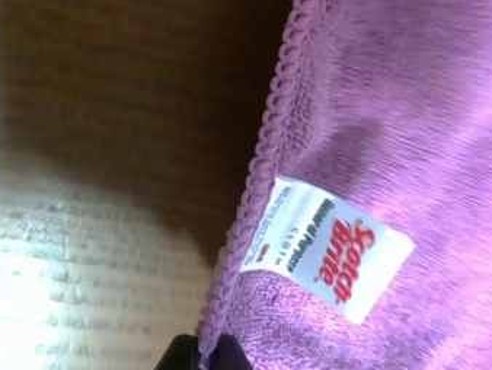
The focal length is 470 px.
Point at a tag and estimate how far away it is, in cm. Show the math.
Location: (322, 245)
Endpoints: (309, 290), (348, 204)
Size in pixels = √((348 - 309)² + (290 - 204)²) = 94 px
Real size ≈ 2.4 cm
Distance = focal length · real size / size in pixels = 470 · 2.4 / 94 = 12.0 cm
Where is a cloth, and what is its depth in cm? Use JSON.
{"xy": [465, 111], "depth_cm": 11.2}
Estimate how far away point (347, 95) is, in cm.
10.4
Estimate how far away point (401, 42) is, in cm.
10.3
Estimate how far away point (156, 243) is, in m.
0.11
